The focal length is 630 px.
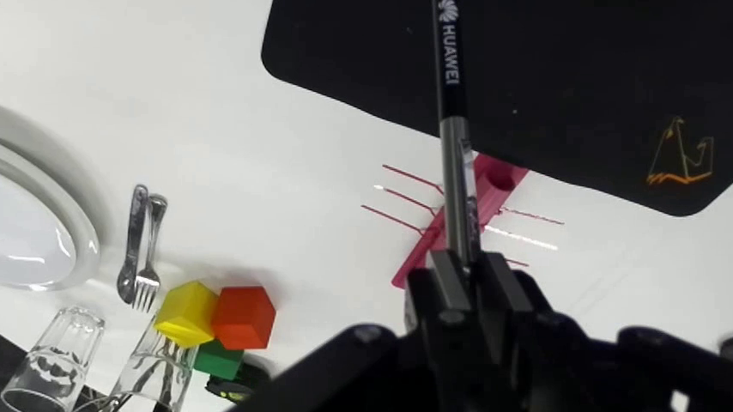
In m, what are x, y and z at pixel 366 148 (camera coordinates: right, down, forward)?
(0.000, -0.047, 0.519)

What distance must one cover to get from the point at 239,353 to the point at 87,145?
0.32 metres

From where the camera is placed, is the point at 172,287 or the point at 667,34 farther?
the point at 172,287

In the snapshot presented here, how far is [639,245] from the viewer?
1.848ft

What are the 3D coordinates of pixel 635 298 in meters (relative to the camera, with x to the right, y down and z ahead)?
(0.266, 0.092, 0.620)

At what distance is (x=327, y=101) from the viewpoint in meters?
0.49

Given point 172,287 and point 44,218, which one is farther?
point 172,287

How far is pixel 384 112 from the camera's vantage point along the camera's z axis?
19.18 inches

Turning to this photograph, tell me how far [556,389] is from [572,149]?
407 millimetres

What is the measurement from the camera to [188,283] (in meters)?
0.70

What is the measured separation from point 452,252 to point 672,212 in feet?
1.40

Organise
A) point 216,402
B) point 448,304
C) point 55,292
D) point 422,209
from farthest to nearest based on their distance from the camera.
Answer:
point 216,402, point 55,292, point 422,209, point 448,304

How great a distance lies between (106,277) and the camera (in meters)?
0.72

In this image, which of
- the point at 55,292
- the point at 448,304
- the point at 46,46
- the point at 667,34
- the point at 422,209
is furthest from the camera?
the point at 55,292

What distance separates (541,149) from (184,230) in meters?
0.36

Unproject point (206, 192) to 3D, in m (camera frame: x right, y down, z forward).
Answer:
(-0.150, -0.012, 0.586)

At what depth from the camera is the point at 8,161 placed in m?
0.57

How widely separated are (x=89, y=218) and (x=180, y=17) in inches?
11.10

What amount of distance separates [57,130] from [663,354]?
0.55 m

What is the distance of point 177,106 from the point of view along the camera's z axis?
1.679 ft

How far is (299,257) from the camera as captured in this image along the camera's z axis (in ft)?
2.10

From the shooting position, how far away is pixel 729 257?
56.0 centimetres

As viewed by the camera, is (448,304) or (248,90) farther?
(248,90)
